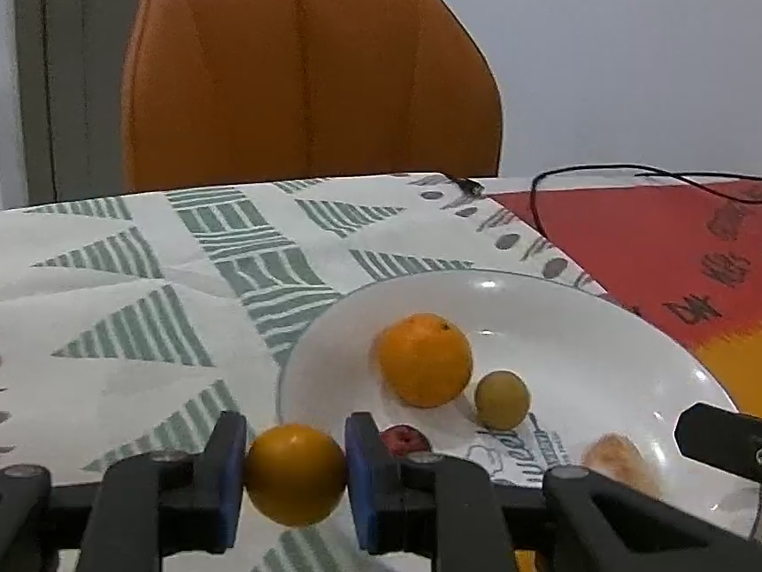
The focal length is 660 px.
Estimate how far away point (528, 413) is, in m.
0.29
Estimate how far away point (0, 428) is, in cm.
25.8
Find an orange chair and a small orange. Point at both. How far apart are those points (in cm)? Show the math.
Orange chair: at (311, 75), depth ≈ 76.1 cm
Small orange: at (295, 474), depth ≈ 12.3 cm
Difference across the image ≈ 27.2 cm
Depth difference = 76.1 - 12.3 = 63.8 cm
Distance = √(difference across the image² + depth difference²) = √(27.2² + 63.8²) = 69.4 cm
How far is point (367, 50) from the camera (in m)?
0.77
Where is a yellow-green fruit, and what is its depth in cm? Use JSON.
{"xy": [503, 400], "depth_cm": 27.5}
